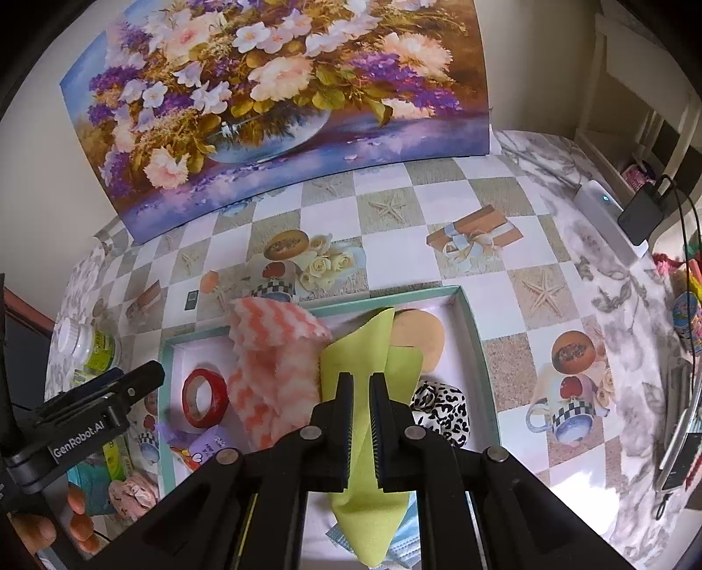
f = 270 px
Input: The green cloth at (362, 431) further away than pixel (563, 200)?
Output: no
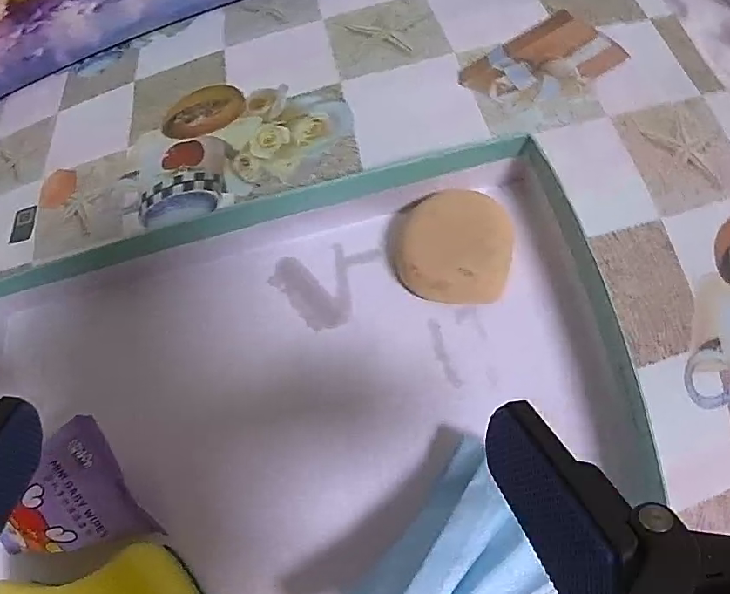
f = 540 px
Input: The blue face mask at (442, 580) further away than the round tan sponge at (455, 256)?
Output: no
